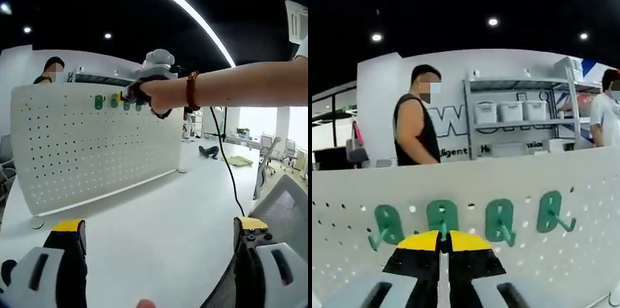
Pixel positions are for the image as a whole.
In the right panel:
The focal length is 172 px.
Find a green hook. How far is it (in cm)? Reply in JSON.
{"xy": [441, 217], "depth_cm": 13.9}
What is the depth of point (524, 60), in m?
2.38
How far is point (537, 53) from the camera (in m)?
2.34
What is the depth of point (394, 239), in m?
0.15
